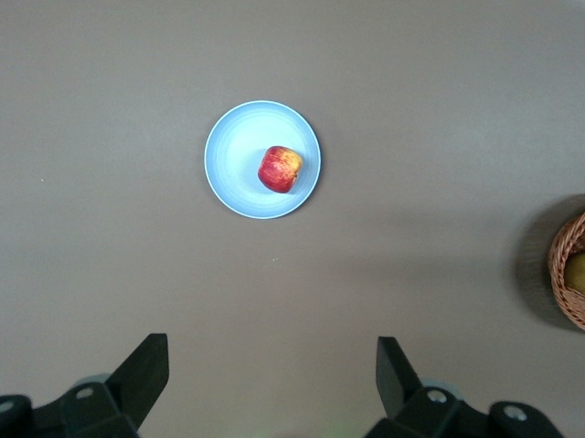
Question: For my lab report, what is the width of the apple at pixel (281,164)?
Answer: 2.4 in.

Question: the blue plate broader than 10 in
Answer: No.

Question: How far is the blue plate from where the picture was taken?
Answer: 24.1 in.

